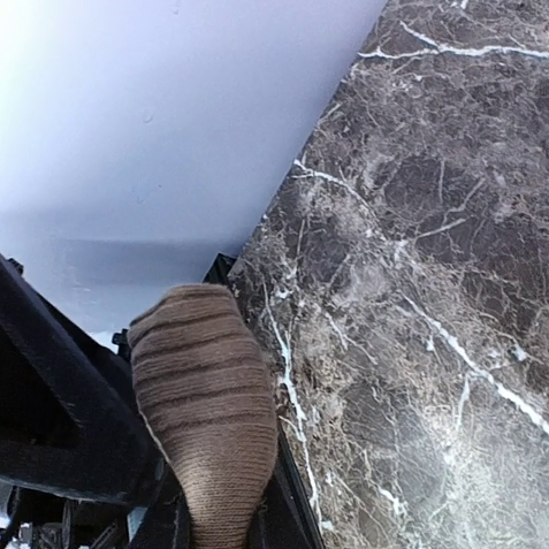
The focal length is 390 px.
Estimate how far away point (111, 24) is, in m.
0.390
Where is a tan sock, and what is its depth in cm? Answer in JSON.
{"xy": [201, 376], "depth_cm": 8.6}
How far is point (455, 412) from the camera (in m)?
0.216
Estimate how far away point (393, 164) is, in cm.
32.7
